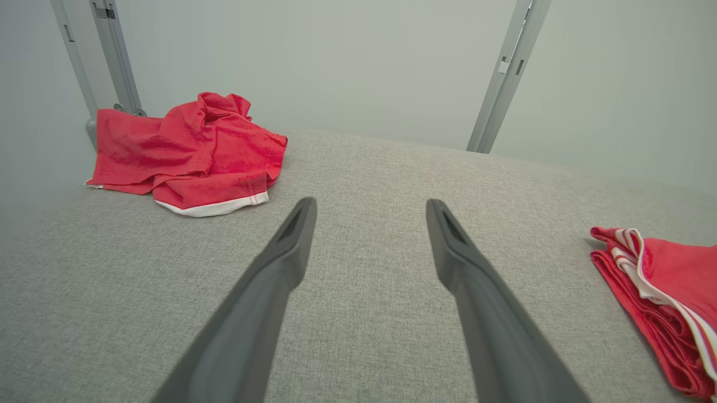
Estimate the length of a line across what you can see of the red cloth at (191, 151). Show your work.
True size ≈ 21.0 cm
Edges: (97, 136), (281, 166)
Size in the image = √((281 - 97)² + (166 - 136)²) = 186 px
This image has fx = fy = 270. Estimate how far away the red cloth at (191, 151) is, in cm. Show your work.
Distance = focal length × true size / size in the image = 270 × 21.0 / 186 = 30.5 cm
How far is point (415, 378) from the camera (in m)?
0.172
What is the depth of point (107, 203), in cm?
26.9
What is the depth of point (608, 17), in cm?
59.1
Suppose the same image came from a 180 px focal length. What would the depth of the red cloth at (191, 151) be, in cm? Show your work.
Distance = focal length × true size / size in the image = 180 × 21.0 / 186 = 20.3 cm
